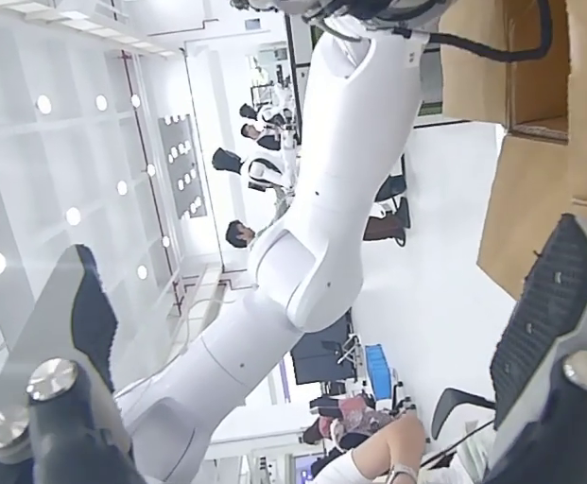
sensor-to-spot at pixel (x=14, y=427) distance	8 centimeters.
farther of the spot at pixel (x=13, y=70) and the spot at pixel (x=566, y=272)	The spot at pixel (x=13, y=70).
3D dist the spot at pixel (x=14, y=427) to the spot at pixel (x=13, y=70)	632 centimeters.
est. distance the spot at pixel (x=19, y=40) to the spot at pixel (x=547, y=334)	658 centimeters.
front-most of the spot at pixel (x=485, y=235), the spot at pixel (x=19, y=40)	The spot at pixel (x=485, y=235).
